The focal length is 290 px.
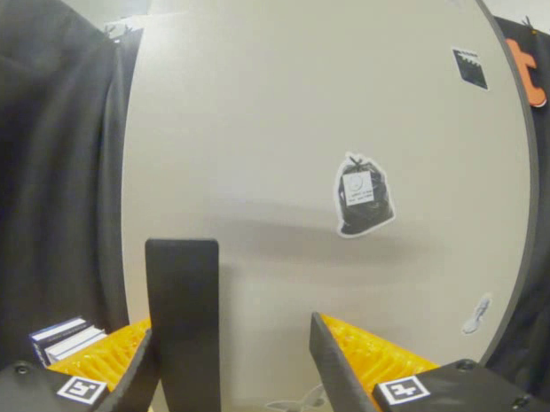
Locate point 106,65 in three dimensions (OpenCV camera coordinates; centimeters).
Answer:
(-51.0, -50.0, 68.1)

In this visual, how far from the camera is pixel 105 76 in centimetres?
68.7

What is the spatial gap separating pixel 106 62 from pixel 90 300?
32.70 inches

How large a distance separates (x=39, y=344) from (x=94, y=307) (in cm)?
36.9

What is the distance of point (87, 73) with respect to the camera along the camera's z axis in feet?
2.051

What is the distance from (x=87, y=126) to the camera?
0.661m

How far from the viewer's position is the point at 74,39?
0.543 meters

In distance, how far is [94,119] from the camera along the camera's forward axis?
0.678 metres

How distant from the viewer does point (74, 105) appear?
612 millimetres

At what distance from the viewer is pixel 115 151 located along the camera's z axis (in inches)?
27.69

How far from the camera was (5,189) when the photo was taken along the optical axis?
44.9 cm

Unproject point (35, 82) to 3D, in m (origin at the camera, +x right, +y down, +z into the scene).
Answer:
(-0.585, -0.353, 0.468)

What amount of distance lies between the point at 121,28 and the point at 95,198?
2.211 feet

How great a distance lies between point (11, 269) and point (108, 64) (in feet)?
2.409

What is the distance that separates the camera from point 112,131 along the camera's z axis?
2.312 ft

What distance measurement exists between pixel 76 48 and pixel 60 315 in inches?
34.29

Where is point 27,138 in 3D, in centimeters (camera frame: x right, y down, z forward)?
(-59.0, -18.7, 49.3)
